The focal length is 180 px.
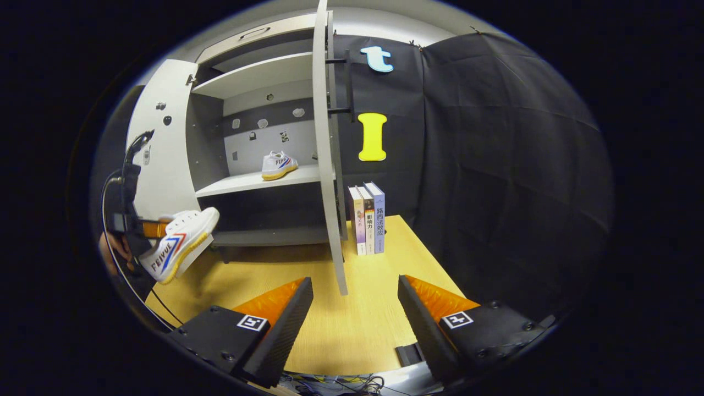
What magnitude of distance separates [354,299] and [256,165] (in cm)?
69.7

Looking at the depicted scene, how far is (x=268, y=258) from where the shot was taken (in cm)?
58.7

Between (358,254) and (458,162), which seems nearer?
(358,254)

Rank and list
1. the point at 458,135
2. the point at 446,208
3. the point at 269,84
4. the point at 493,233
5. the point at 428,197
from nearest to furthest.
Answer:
1. the point at 269,84
2. the point at 493,233
3. the point at 458,135
4. the point at 446,208
5. the point at 428,197

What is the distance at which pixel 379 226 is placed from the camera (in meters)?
0.582

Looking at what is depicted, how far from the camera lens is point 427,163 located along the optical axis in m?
0.983

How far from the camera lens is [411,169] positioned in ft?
3.311

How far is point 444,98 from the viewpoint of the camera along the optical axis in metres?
0.705

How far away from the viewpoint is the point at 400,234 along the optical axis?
2.332 feet

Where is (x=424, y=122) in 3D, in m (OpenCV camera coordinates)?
(0.438, -0.551, 0.911)

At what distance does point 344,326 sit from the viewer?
32.1 cm

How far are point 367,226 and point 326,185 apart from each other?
1.296 ft

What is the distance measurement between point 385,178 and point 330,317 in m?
0.838

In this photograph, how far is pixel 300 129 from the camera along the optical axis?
0.640m

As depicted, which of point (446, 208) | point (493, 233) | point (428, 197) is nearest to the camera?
point (493, 233)

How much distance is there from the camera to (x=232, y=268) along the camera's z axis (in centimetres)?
50.7

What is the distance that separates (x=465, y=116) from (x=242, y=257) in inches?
48.78

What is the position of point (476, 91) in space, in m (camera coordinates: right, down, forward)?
(0.579, -0.593, 0.501)

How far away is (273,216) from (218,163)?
1.209ft

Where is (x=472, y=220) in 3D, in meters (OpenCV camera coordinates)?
(0.599, 0.105, 0.725)

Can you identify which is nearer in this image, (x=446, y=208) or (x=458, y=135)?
(x=458, y=135)

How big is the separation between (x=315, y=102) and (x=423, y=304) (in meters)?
0.237

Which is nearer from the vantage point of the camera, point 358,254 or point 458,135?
point 358,254
